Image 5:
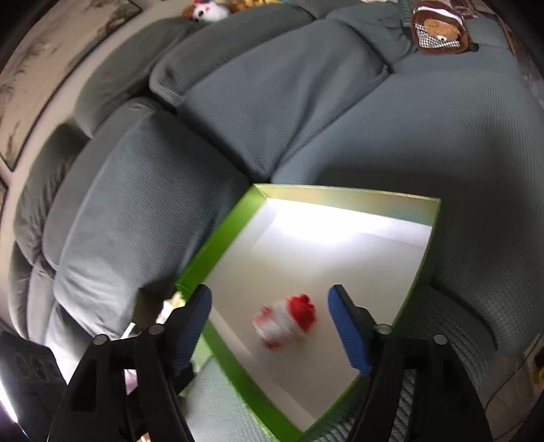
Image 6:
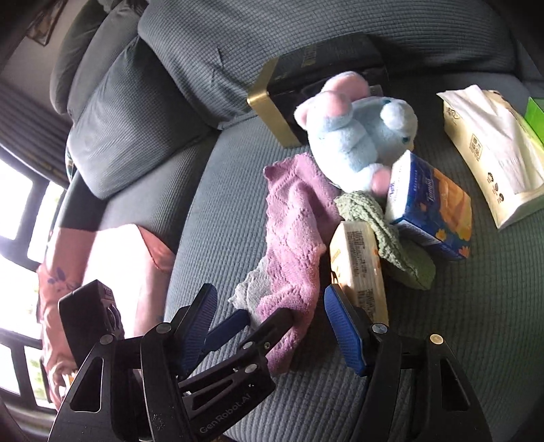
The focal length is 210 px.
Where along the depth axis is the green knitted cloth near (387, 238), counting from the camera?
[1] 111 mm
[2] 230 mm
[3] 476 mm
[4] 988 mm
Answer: 1
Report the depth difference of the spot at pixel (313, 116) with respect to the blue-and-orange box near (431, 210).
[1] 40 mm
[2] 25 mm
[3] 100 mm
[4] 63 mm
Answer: 1
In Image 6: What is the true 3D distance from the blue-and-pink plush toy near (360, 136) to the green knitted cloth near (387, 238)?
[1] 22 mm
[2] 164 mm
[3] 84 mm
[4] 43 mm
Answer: 3
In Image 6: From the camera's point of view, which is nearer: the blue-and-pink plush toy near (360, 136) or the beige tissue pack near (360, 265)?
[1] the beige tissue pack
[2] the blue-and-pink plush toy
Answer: 1
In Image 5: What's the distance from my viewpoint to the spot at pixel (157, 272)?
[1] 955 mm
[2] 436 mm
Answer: 2
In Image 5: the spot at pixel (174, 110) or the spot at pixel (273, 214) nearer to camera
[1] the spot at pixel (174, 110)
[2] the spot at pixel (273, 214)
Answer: 2
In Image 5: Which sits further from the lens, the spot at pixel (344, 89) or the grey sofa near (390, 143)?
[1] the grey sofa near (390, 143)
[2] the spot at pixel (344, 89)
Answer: 2
